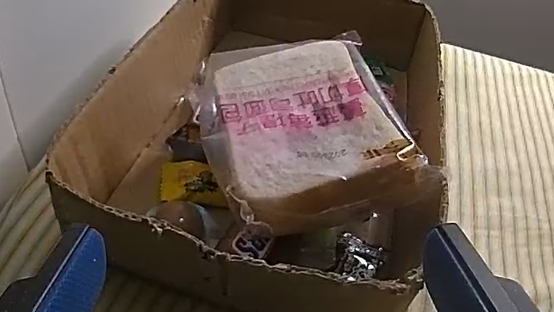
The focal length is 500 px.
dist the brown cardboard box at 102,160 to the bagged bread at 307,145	10.9 centimeters.
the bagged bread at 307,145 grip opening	9.2 centimeters.
